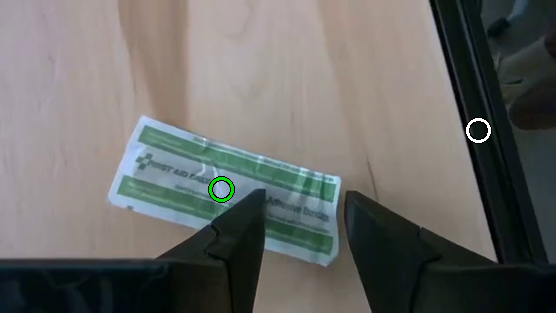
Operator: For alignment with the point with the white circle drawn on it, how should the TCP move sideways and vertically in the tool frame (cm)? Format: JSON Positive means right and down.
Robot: {"right_cm": 7.7, "down_cm": -2.5}
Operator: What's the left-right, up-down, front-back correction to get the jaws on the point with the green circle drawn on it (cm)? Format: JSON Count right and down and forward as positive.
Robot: {"right_cm": -3.3, "down_cm": -0.7, "forward_cm": 0.2}
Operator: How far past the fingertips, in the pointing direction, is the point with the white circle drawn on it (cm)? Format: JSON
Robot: {"estimate_cm": 2.3}
